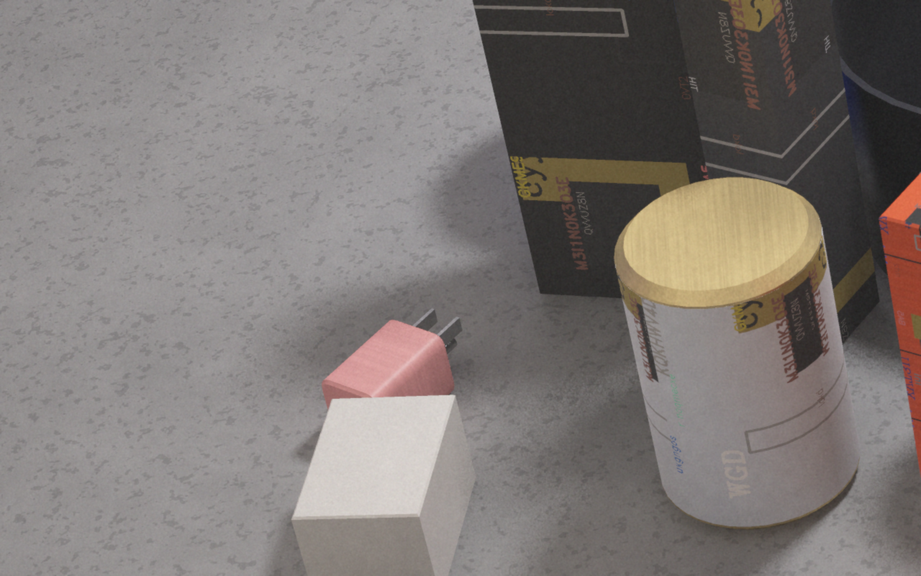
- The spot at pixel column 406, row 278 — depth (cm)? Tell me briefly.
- Somewhere near 155 cm.
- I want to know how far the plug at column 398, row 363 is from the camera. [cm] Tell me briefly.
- Roughly 146 cm.
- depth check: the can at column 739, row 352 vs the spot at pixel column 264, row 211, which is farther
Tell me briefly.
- My answer is the spot at pixel column 264, row 211.
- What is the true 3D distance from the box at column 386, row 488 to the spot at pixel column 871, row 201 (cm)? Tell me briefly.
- Around 23 cm, point to point.
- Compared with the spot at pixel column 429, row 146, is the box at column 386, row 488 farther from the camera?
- Nope
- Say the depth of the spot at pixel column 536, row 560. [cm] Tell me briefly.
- The spot at pixel column 536, row 560 sits about 140 cm away.
